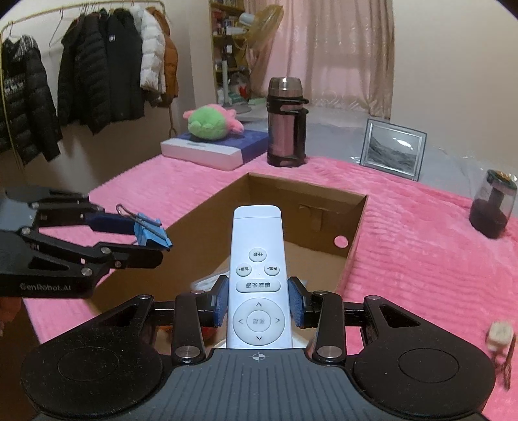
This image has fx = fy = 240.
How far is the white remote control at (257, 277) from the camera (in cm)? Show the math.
Actual size ≈ 3.5 cm
Edge pixels: (229, 277), (287, 277)
Size in pixels = 287 − 229 = 58 px
Depth = focal length × actual size / size in pixels = 240 × 3.5 / 58 = 14.5 cm
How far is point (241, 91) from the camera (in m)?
2.097
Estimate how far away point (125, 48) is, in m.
0.848
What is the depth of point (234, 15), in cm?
174.0
